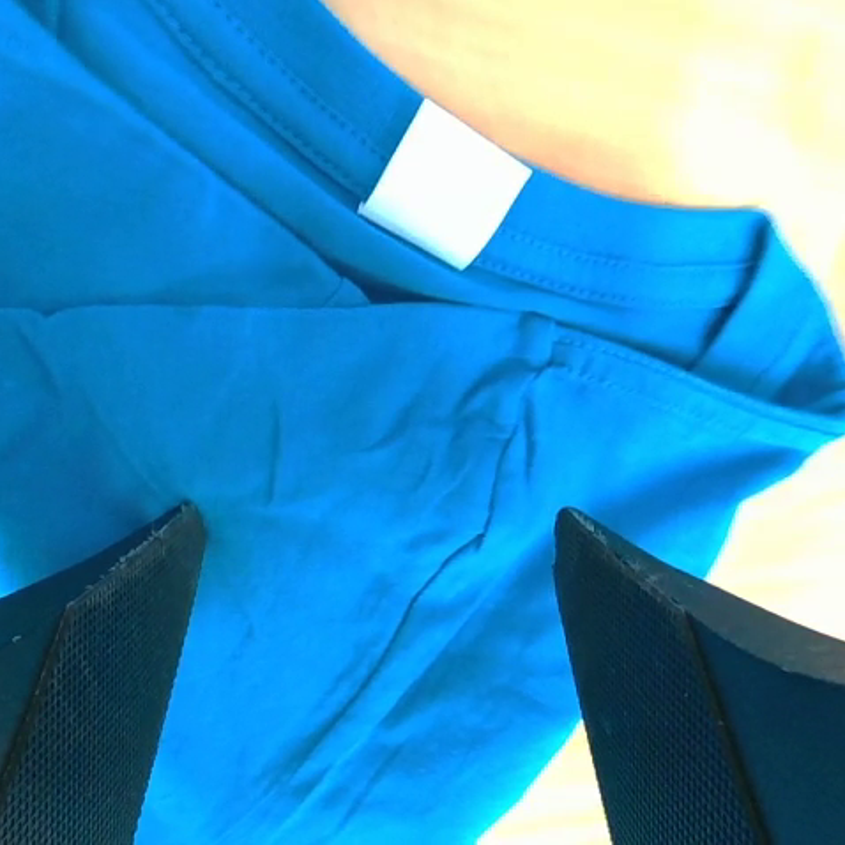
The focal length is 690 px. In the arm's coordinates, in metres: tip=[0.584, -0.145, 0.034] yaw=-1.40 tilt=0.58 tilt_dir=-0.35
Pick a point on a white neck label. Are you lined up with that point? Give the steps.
White neck label: pixel (448, 181)
Where the gripper would land: (361, 500)
Gap right in the image ≈ 0.017 m
Gap up in the image ≈ 0.068 m
Image right, in the arm's axes = (cos(yaw), sin(yaw)) = (cos(-1.40), sin(-1.40)) = (0.170, -0.985)
Image up, in the arm's axes = (-sin(yaw), cos(yaw)) = (0.985, 0.170)
Move = gap right × image right + gap up × image up = 0.017 × (0.170, -0.985) + 0.068 × (0.985, 0.170) = (0.070, -0.005) m
Goal = tip + move = (0.584, -0.145) + (0.070, -0.005) = (0.654, -0.150) m
Length of the move = √(0.070² + (-0.005)²) = 0.070 m
Lined up (within 0.02 m)? 0.070 ≥ 0.02, so no
